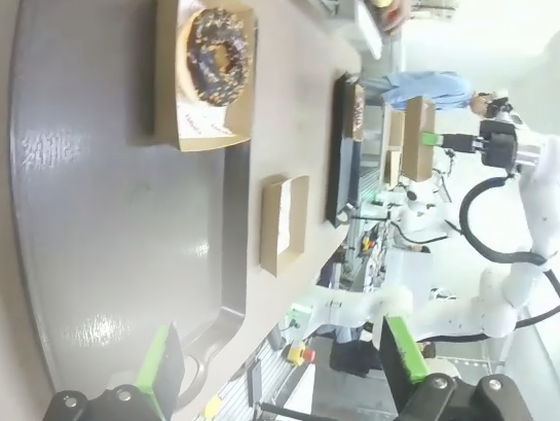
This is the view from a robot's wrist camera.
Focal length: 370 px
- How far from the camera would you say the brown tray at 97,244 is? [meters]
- 0.25 meters.
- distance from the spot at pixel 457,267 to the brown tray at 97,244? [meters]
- 4.50 meters.
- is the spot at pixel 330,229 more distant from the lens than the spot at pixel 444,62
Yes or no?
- No.
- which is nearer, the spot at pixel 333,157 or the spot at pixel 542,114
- The spot at pixel 333,157.
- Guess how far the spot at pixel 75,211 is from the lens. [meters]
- 0.23 meters.
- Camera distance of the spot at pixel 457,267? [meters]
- 4.09 meters.
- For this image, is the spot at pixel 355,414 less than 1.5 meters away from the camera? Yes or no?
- No.
